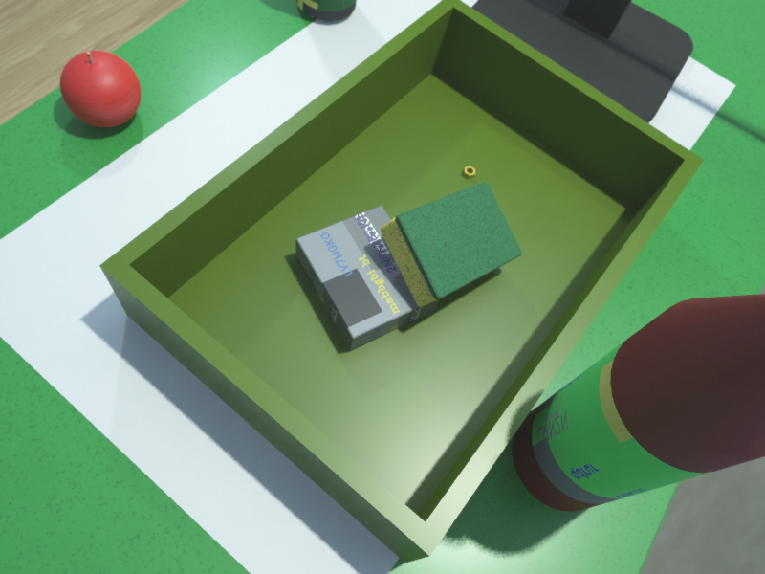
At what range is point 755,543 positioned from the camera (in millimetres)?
712

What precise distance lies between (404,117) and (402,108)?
11 mm

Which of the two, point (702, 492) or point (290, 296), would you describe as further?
point (702, 492)

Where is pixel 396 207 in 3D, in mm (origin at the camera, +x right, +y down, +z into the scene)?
(12, -68, 515)

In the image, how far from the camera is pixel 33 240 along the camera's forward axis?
0.46 meters

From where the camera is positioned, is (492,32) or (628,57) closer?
(492,32)

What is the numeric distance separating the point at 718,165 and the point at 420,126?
0.30 meters

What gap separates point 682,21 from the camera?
693mm

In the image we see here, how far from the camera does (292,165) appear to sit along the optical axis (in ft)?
1.56

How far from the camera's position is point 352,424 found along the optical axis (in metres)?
0.42

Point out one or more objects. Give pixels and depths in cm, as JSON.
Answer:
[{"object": "box", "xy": [359, 278], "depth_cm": 44.7}]

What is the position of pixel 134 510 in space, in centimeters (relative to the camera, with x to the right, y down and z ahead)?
(-15.7, 14.1, 38.4)

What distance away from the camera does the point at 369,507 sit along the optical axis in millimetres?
343

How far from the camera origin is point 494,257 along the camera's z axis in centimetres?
45.7

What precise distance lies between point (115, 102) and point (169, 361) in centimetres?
21.3

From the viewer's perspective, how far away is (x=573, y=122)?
1.752 ft

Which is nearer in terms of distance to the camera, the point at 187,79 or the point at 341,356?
the point at 341,356

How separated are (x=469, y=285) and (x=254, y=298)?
170mm
